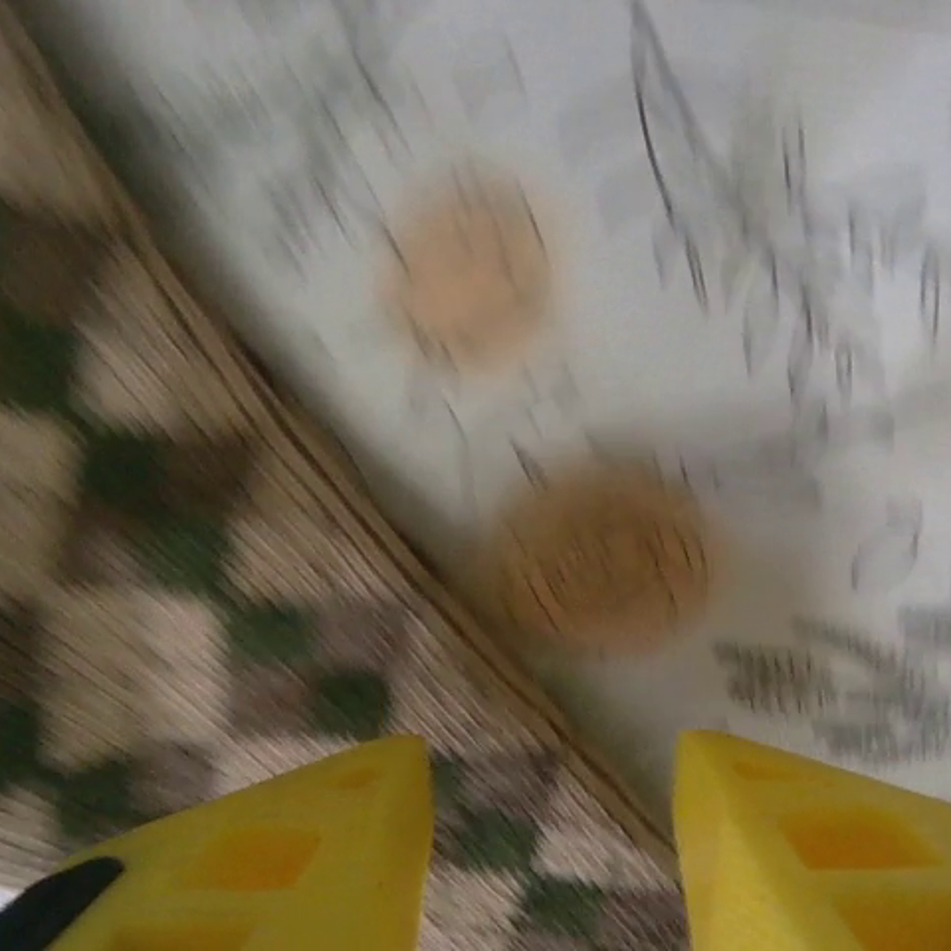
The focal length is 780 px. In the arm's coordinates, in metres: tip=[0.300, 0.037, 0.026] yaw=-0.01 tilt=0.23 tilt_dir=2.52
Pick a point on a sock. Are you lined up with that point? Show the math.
Sock: at (119, 575)
Spot straight below the gripper: (564, 726)
Error right in the image ≈ -0.058 m
Error up in the image ≈ 0.020 m
Image right, in the arm's axes = (cos(yaw), sin(yaw)) = (cos(-0.01), sin(-0.01)) = (1.000, -0.010)
Image up, in the arm's axes = (-sin(yaw), cos(yaw)) = (0.010, 1.000)
Move = error right · image right + error up · image up = -0.058 · (1.000, -0.010) + 0.020 · (0.010, 1.000) = (-0.058, 0.021) m
Goal = tip + move = (0.300, 0.037) + (-0.058, 0.021) = (0.242, 0.058) m
Distance to move = √((-0.058)² + 0.021²) = 0.062 m
Lined up (within 0.02 m)? 0.062 ≥ 0.02, so no
